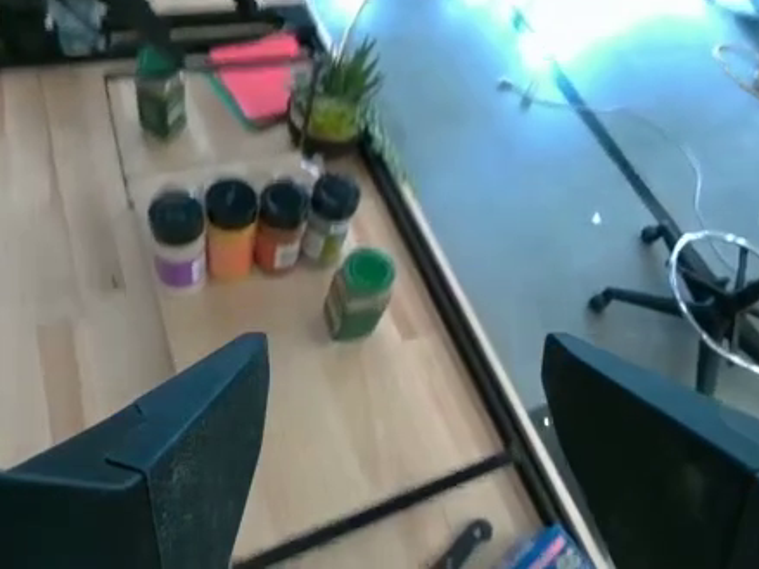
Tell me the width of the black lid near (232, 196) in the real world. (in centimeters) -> 4.1
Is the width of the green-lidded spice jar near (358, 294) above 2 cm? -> yes
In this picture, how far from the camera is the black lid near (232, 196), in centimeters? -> 47.5
